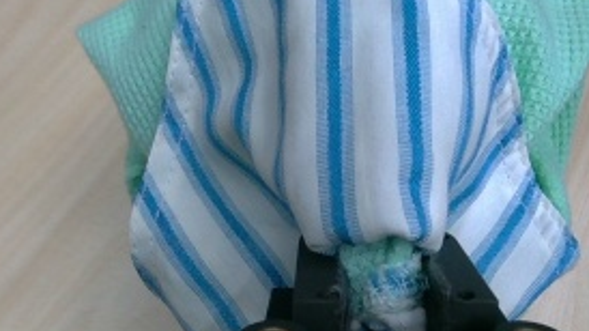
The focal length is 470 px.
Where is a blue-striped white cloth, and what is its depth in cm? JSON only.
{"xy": [340, 140], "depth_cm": 8.2}
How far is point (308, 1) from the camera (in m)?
0.08
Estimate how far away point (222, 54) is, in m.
0.09
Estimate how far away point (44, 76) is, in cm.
21.2
